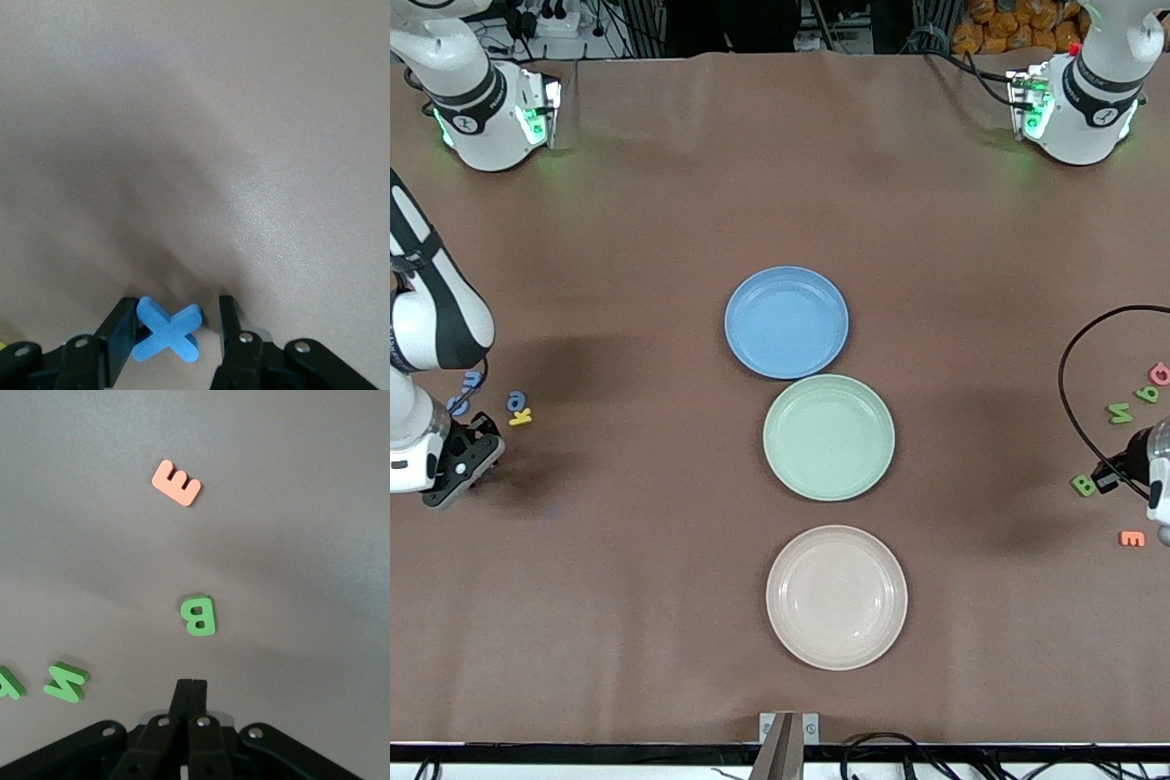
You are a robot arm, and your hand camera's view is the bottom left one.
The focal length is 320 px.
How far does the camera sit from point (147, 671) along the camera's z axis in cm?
27.4

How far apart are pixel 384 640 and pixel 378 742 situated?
0.102m

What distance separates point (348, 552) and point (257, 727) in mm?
171

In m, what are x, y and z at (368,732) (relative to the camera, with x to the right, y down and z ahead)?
(0.155, 0.132, 0.271)

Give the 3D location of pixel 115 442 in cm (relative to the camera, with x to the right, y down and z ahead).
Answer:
(-5.6, -10.1, 22.6)

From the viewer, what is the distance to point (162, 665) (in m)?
0.271

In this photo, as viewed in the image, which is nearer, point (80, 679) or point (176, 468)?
point (176, 468)

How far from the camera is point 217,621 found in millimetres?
255

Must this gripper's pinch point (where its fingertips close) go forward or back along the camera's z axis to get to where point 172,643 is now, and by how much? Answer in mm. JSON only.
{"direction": "forward", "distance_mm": 100}

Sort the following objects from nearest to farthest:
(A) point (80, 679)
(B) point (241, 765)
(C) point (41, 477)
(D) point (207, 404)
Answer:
(B) point (241, 765)
(D) point (207, 404)
(C) point (41, 477)
(A) point (80, 679)

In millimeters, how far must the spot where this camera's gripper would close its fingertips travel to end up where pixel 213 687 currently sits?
113

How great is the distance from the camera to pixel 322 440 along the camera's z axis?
213 mm

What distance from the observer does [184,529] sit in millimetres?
238

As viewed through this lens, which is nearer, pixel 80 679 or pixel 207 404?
pixel 207 404

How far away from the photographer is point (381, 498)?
21.9cm

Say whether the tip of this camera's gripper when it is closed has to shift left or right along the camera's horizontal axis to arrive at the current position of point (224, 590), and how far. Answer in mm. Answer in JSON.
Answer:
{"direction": "right", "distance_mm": 25}

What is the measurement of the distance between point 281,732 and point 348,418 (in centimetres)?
20.6

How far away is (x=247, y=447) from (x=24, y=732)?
0.320 m

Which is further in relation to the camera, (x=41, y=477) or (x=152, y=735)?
(x=41, y=477)

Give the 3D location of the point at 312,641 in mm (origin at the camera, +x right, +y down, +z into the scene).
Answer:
(96, 46, 253)

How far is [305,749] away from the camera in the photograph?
9.9cm

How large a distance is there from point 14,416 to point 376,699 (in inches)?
14.11

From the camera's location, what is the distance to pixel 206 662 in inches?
10.48

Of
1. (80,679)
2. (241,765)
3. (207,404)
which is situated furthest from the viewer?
(80,679)

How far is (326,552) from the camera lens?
0.232m

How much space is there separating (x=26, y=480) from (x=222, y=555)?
0.155m

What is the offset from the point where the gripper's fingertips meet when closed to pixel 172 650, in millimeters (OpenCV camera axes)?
(-17, -9, 102)
